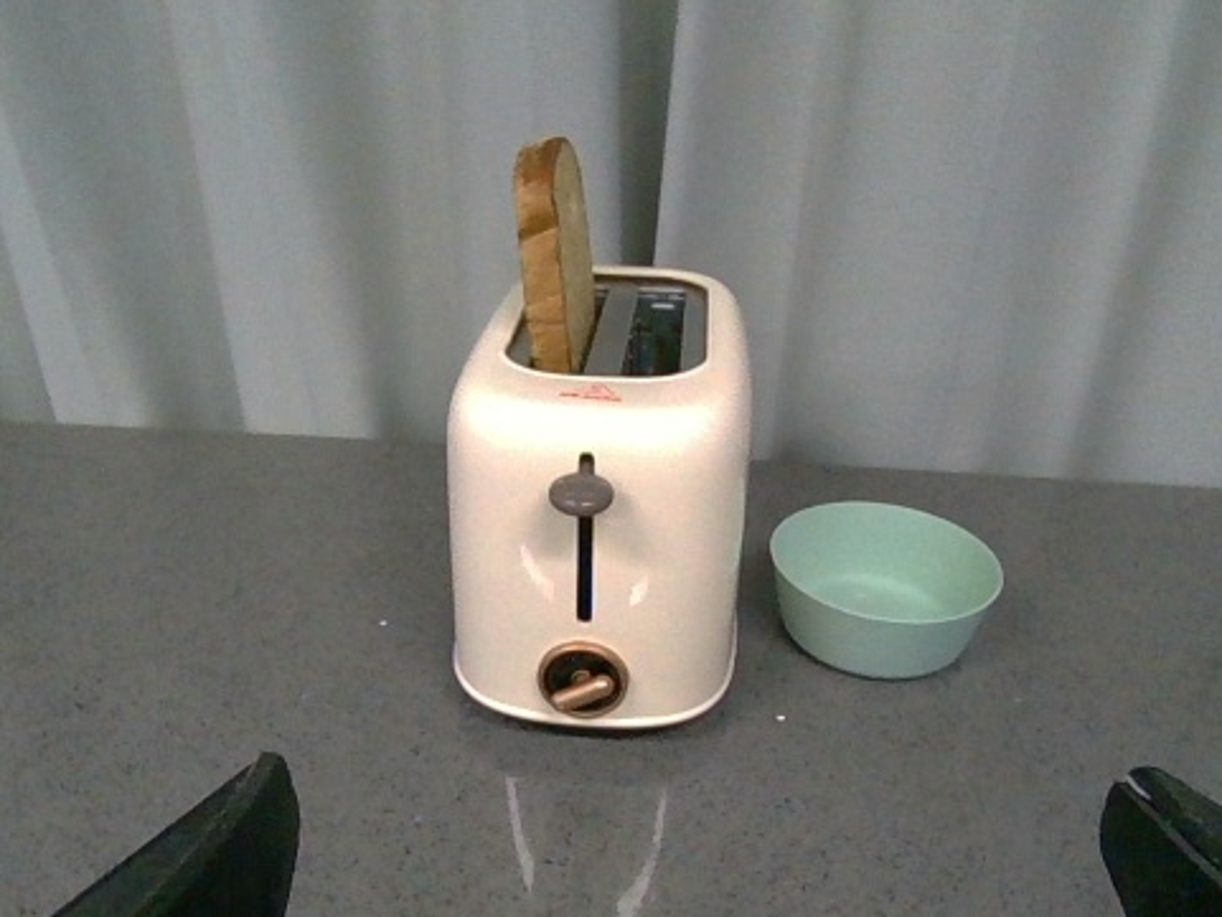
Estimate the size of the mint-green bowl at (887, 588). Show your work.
Real size ≈ 11.3 cm
Edges: (778, 590), (999, 590)
Size in the image = 999 - 778 = 221 px
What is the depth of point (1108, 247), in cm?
64.4
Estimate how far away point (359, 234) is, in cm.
67.7
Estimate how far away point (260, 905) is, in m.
0.092
